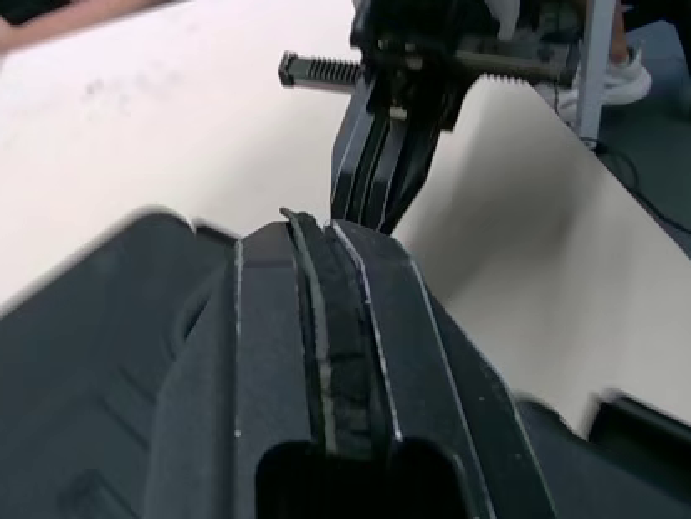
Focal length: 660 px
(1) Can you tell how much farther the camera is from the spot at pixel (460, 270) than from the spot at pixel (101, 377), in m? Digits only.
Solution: 0.074
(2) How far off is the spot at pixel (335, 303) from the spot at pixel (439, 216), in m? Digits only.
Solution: 0.260
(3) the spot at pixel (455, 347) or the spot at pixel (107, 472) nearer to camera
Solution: spot at pixel (455, 347)
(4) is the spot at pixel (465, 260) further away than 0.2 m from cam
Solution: yes
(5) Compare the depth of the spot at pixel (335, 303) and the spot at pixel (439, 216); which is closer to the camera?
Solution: spot at pixel (335, 303)
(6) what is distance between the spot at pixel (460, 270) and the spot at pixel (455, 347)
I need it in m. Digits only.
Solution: 0.226
